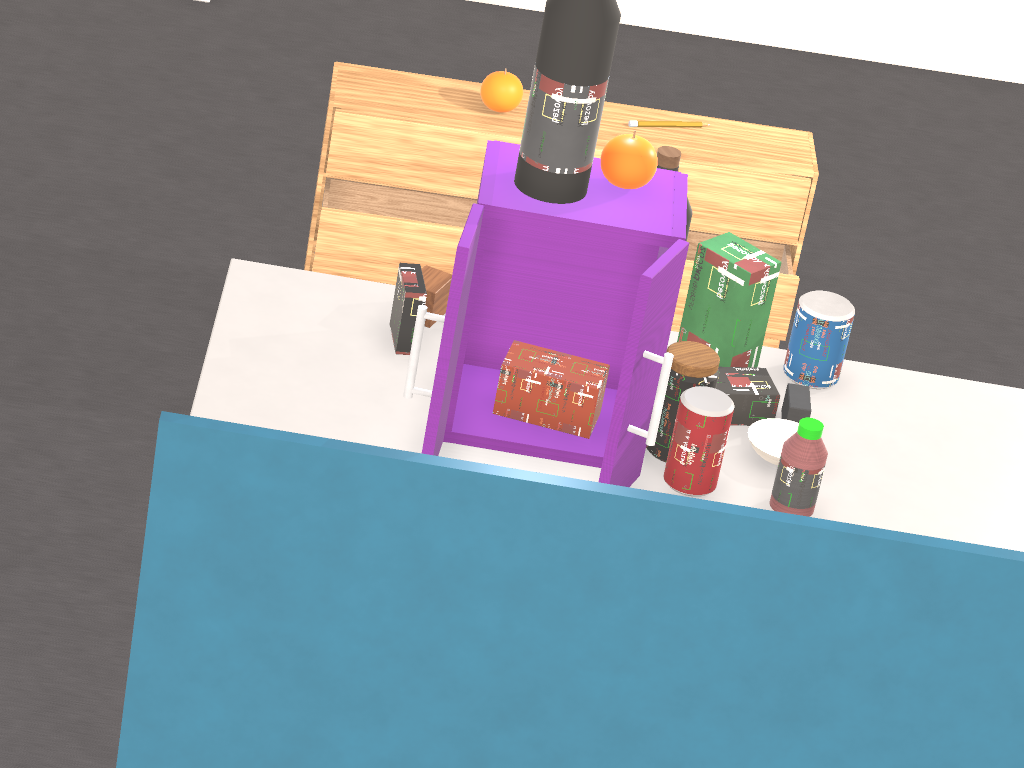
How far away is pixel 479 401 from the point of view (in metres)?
4.120

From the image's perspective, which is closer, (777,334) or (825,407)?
(825,407)

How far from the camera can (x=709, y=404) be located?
3.991m

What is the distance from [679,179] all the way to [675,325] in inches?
60.08

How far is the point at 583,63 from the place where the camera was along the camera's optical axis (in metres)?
3.828

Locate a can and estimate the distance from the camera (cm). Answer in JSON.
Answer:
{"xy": [819, 339], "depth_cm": 427.1}

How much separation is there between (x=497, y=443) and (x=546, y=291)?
0.700 feet

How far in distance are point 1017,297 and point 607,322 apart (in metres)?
2.629

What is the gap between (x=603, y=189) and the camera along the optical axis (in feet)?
13.031

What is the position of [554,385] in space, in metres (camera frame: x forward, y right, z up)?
(4.060, 0.052, -0.002)

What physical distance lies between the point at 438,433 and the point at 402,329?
0.293 m

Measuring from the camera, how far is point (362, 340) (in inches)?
166.73

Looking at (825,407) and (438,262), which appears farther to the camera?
(438,262)

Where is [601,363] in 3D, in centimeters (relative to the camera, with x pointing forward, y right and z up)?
(410.4, 11.1, 2.5)

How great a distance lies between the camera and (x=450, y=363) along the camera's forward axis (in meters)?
3.889

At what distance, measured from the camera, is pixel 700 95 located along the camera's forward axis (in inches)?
283.47

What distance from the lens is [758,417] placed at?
420.1cm
